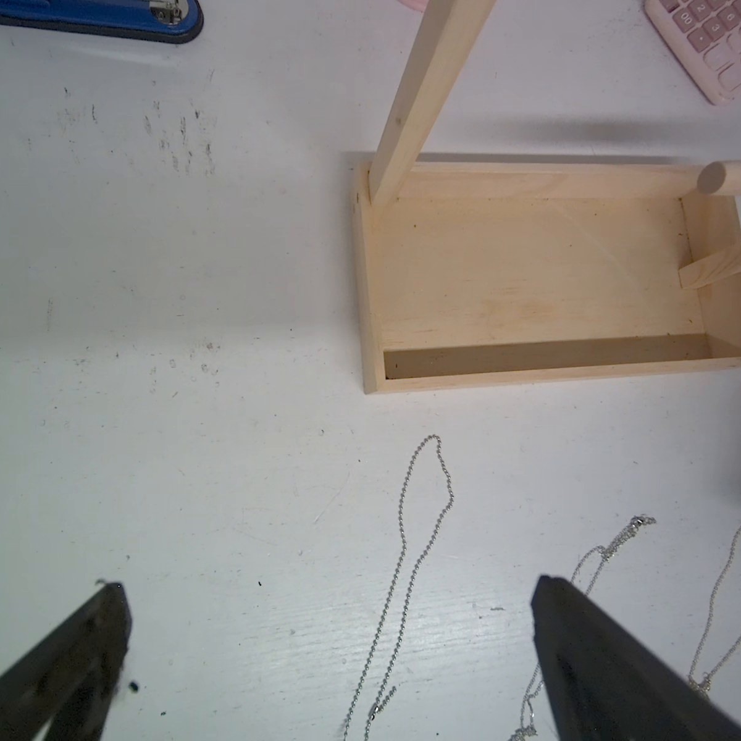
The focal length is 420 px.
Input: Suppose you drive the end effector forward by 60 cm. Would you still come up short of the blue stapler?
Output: No.
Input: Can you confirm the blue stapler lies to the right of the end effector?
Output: No.
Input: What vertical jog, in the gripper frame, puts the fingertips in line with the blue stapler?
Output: 15.9 cm up.
